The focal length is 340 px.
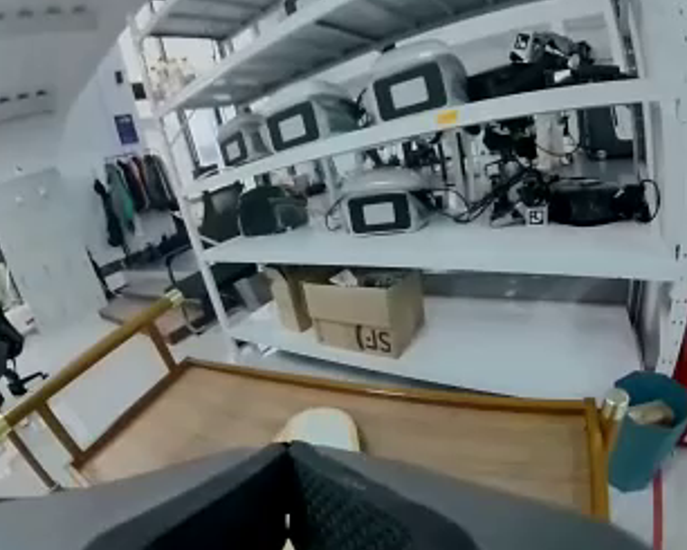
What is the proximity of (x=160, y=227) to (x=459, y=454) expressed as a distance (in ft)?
15.570

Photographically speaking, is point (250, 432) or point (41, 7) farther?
point (41, 7)

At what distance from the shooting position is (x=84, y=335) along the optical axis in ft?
8.687

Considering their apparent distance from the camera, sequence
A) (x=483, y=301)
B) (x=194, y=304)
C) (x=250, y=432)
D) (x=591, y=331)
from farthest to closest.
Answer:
(x=194, y=304) → (x=483, y=301) → (x=591, y=331) → (x=250, y=432)

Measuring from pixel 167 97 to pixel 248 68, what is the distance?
44.3cm

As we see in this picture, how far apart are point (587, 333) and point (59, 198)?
4.681 m

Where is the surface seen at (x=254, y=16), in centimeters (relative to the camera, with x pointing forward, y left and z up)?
(153.9, 43.4, 140.4)

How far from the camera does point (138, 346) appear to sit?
224.6cm

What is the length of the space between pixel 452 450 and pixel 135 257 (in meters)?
4.566

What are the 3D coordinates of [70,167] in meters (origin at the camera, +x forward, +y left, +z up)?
(3.261, 3.291, 1.364)

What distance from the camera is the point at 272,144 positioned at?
1278 mm

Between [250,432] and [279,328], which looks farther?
[279,328]

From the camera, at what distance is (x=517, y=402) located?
1.140 ft

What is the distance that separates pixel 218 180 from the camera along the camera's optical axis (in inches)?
54.79

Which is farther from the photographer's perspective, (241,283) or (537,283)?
(241,283)

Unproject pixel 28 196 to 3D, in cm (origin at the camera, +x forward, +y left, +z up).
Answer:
(274.3, 342.6, 90.4)

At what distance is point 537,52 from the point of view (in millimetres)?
839

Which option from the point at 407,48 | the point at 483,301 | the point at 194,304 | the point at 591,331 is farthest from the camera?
the point at 194,304

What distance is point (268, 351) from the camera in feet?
6.205

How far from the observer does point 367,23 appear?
1.114 meters

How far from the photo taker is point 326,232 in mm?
1523

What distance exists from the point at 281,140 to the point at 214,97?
0.605 metres

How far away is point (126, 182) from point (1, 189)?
149.6cm
